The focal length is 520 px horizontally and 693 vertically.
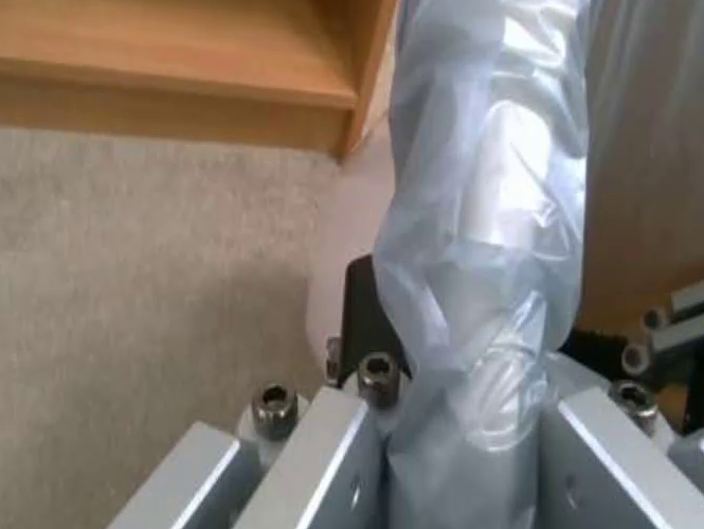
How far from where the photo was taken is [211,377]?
0.40 meters

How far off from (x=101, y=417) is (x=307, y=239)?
0.642 ft

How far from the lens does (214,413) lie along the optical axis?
0.39 meters

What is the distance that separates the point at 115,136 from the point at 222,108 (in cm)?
9.7

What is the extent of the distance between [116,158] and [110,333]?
0.13 metres

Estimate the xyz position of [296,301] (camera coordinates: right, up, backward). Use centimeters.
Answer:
(-4.6, -2.3, -44.5)

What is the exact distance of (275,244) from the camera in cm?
46.3

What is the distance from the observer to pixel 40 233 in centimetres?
41.3

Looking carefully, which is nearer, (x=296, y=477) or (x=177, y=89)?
(x=296, y=477)

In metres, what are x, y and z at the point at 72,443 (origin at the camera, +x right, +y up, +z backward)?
(-0.186, -0.089, -0.355)

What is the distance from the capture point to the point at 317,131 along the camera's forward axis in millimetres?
502

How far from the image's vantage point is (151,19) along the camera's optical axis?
1.475ft

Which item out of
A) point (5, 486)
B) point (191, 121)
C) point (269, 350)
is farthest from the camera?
point (191, 121)

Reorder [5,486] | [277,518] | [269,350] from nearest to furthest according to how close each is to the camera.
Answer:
1. [277,518]
2. [5,486]
3. [269,350]

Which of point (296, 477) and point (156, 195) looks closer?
point (296, 477)

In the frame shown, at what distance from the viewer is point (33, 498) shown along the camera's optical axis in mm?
336

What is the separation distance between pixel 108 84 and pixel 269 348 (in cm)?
20.5

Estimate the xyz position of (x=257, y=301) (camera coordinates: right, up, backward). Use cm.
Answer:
(-7.8, -2.3, -43.6)

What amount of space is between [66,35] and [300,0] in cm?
21.2

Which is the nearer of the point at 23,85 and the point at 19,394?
the point at 19,394

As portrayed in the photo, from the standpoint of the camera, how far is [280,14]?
49.7 cm

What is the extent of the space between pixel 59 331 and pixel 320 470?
0.37 metres

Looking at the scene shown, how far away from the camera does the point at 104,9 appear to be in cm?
44.2
